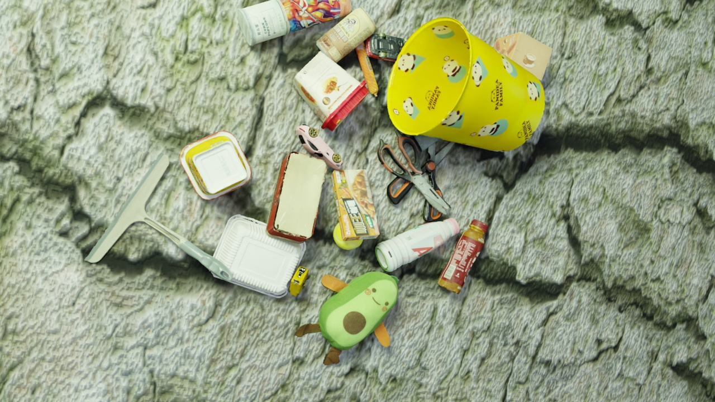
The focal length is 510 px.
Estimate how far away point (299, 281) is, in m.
1.054
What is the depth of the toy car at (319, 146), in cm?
105.4
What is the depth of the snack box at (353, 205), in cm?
107.0
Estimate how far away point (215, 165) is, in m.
0.902
